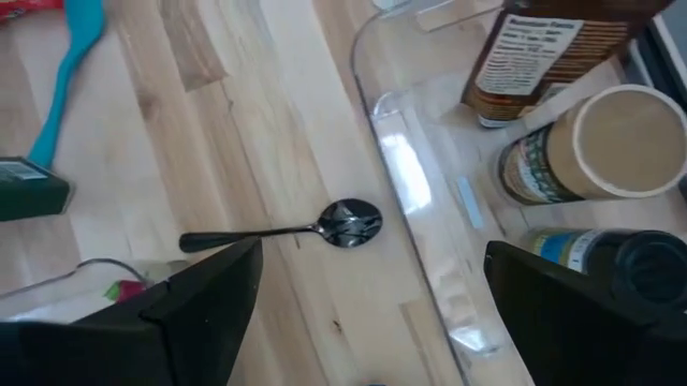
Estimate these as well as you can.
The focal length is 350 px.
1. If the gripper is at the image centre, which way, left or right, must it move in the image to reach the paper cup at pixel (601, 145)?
right
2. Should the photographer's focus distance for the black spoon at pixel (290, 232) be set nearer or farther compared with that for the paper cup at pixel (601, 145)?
farther
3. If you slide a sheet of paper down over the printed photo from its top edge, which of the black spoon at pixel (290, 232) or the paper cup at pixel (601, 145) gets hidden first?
the paper cup
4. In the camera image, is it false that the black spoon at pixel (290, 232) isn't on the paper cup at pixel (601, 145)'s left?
yes
